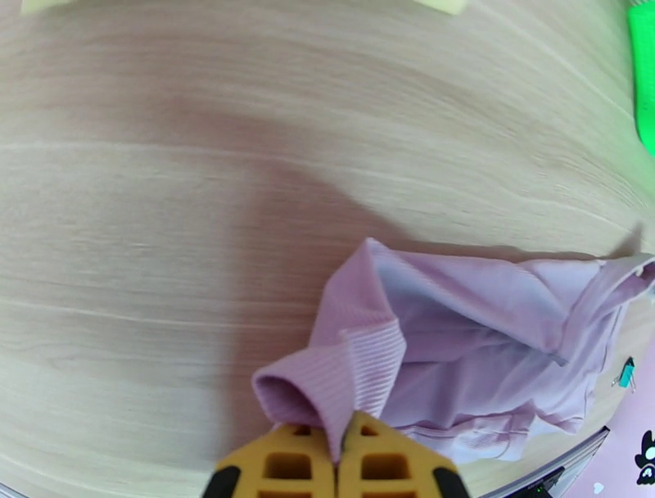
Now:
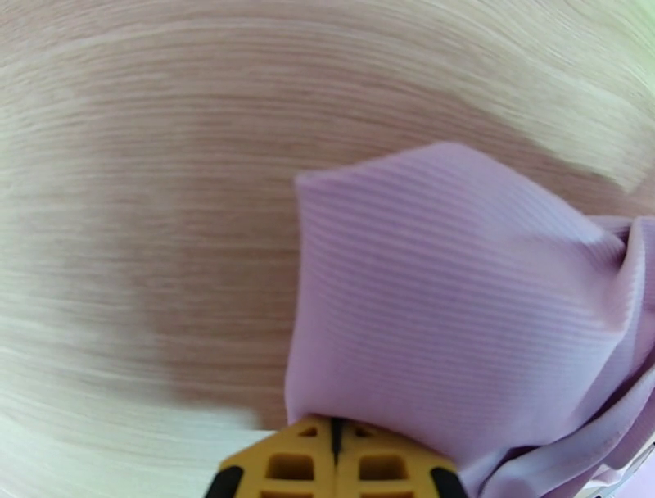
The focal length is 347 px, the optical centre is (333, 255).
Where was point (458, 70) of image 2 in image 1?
[488, 204]
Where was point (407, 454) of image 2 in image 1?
on the gripper
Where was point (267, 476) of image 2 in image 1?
on the gripper
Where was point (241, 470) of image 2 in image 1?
on the gripper
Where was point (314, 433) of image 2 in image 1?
on the gripper
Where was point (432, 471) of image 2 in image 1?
on the gripper
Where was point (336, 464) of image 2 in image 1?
on the gripper
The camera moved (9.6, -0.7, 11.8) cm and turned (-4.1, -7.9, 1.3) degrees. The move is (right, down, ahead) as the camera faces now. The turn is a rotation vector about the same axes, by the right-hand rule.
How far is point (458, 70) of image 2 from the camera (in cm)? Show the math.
Same point in image 1: (488, 204)
Lens distortion: too large to triangulate
Estimated depth ≈ 6.4 cm
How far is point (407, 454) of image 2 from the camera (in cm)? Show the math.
Same point in image 1: it moves with the camera, so can't triangulate
Estimated depth ≈ 6.6 cm
